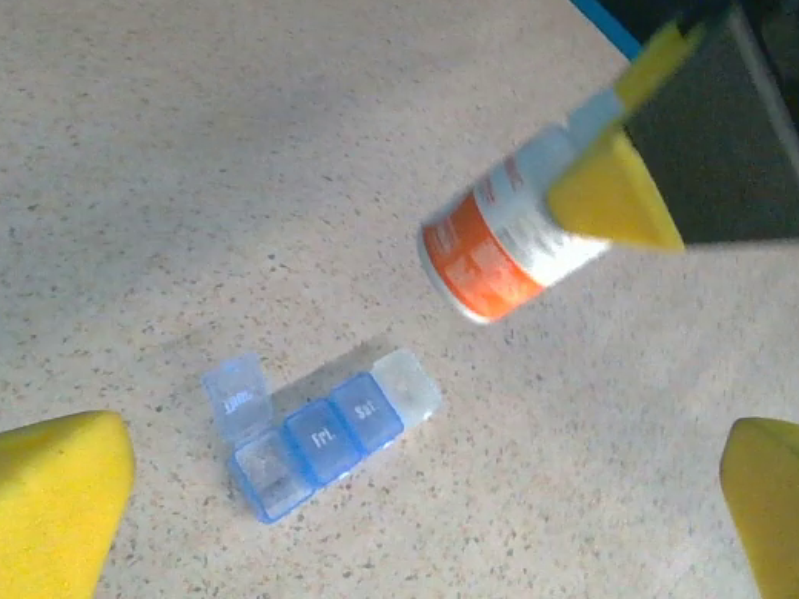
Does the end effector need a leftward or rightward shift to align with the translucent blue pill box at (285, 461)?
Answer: left
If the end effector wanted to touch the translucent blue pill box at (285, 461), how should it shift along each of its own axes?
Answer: left 6.8 cm, down 16.0 cm, forward 13.9 cm
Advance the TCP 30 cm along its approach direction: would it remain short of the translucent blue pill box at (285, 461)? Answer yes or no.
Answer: no
